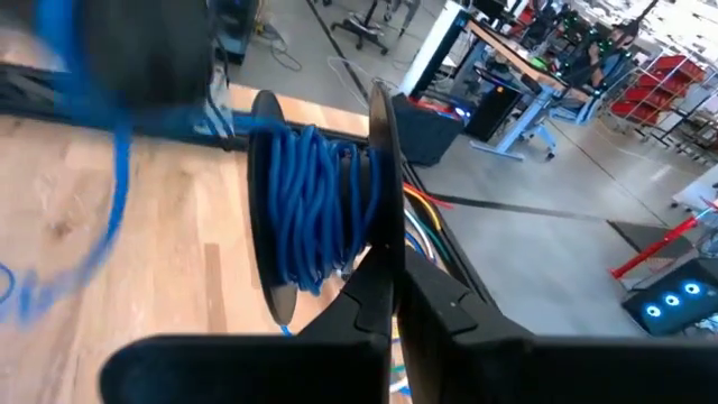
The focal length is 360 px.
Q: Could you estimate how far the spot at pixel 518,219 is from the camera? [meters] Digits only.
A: 2.426
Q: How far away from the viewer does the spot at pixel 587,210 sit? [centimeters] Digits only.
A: 303.2
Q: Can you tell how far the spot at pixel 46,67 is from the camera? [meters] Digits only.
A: 0.437
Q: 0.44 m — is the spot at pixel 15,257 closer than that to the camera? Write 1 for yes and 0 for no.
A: 1
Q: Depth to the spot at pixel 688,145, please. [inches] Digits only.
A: 190.6
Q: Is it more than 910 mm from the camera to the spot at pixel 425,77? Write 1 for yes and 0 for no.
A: 1
